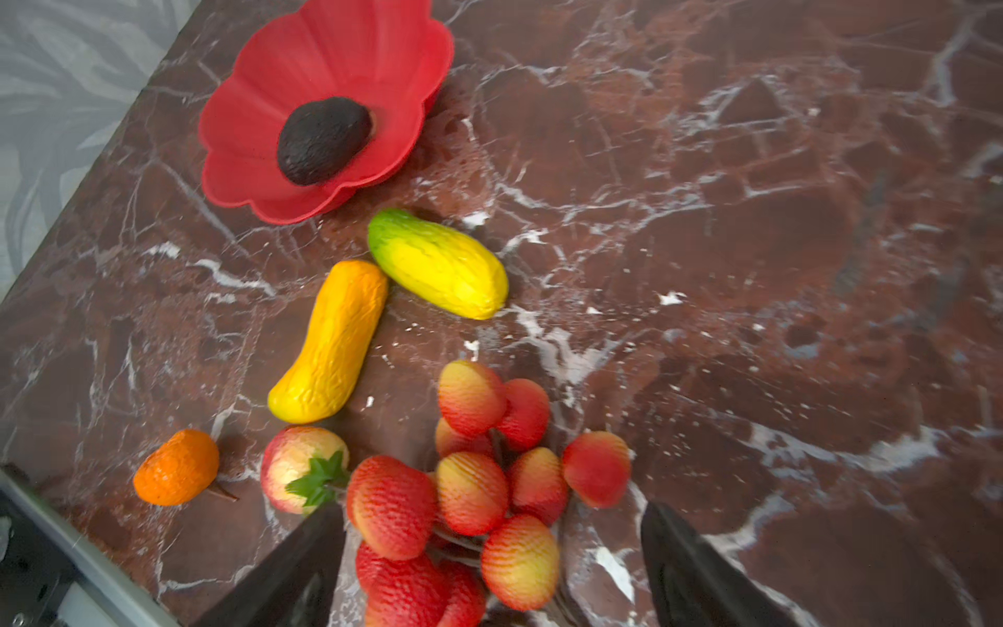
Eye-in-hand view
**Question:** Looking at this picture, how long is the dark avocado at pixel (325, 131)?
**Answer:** ~8.6 cm.

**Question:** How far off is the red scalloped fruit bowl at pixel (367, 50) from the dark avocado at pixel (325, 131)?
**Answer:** ~12.9 cm.

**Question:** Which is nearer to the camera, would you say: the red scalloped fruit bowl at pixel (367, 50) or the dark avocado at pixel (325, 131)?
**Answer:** The dark avocado.

